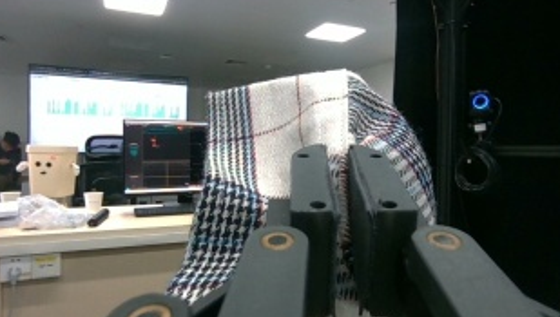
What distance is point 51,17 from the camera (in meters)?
4.41

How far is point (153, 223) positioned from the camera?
5.236 feet

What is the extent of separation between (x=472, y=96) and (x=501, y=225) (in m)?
0.50

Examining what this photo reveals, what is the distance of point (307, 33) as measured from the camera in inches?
193.15

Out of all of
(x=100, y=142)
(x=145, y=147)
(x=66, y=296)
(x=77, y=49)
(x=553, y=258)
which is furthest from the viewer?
(x=77, y=49)

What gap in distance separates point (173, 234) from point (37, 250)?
1.442 feet

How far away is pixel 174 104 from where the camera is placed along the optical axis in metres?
4.81

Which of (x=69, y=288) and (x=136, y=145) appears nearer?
(x=69, y=288)

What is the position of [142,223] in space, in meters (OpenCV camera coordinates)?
(-0.541, 0.257, 1.593)

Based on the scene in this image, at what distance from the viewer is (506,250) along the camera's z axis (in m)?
1.40

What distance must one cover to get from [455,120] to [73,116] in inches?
161.88

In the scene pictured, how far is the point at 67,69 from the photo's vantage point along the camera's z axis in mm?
4349

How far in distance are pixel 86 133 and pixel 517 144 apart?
4.29 meters

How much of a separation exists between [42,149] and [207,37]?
3582 mm

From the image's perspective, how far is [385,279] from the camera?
0.07 m

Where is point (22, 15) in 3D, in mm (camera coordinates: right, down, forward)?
(-2777, -1554, 4369)

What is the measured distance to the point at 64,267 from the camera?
4.641 ft

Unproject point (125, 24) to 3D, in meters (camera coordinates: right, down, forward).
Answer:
(-1.784, -1.564, 4.642)

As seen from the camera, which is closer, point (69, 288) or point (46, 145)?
point (69, 288)

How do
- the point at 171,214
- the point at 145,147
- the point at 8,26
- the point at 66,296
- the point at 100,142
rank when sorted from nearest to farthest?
the point at 66,296 < the point at 171,214 < the point at 145,147 < the point at 100,142 < the point at 8,26

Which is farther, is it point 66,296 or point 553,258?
point 66,296

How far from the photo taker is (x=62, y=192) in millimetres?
1797

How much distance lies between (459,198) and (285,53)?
4402mm
